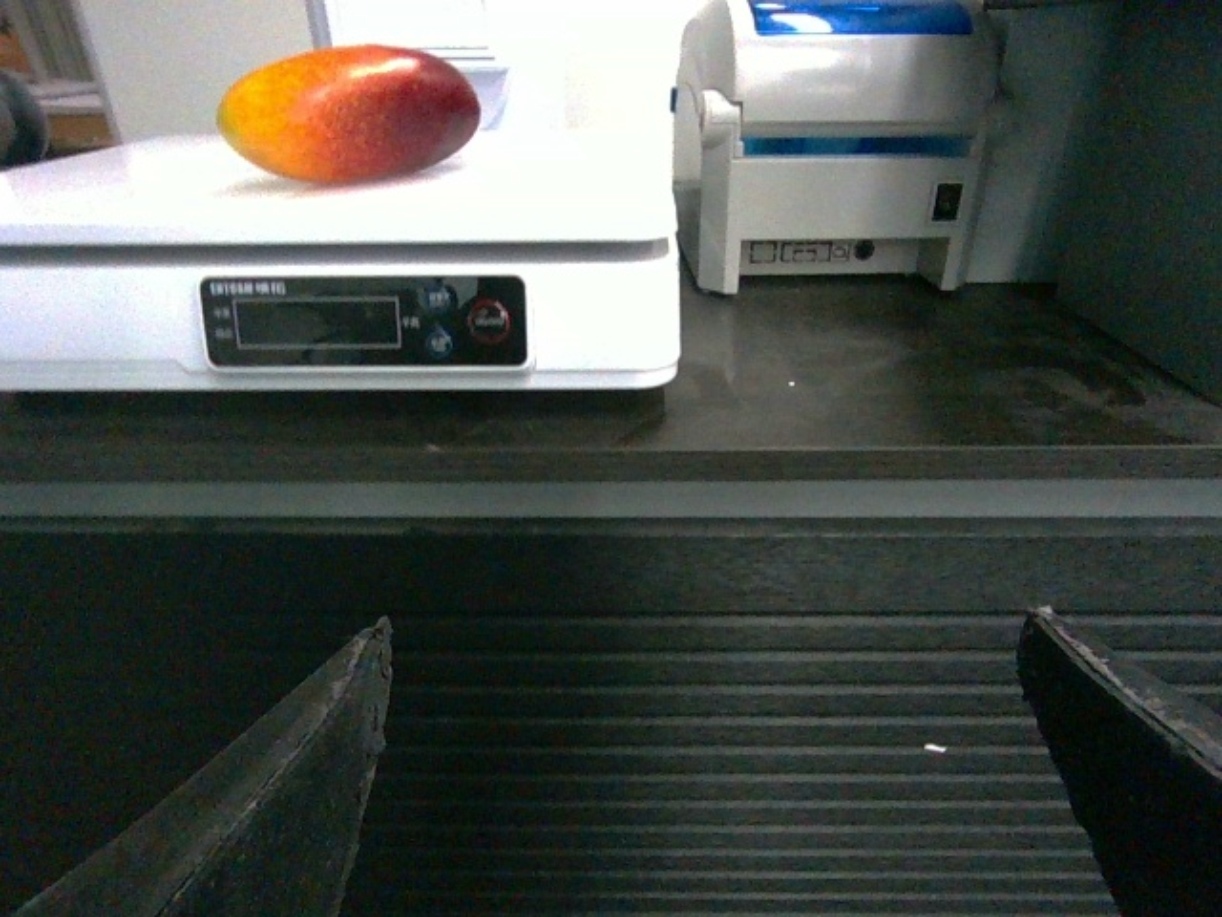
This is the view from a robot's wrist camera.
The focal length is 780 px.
Scanning the photo from its left edge to its right, does the centre come after or before the mango?
=> after
If you guide a person sharing the camera's view toward the mango by clock directions, with 12 straight ahead, is it closer to 9 o'clock or 3 o'clock?
=> 9 o'clock
